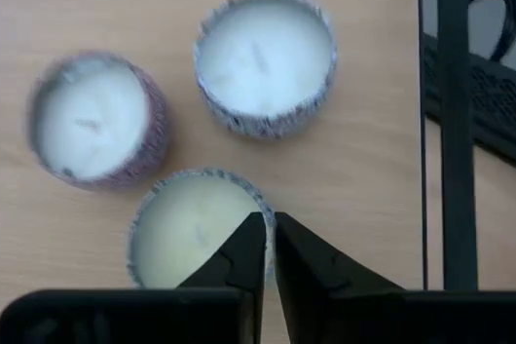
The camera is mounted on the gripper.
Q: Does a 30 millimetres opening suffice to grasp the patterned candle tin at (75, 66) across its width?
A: No
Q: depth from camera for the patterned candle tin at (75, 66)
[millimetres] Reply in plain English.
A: It's roughly 142 millimetres from the lens.
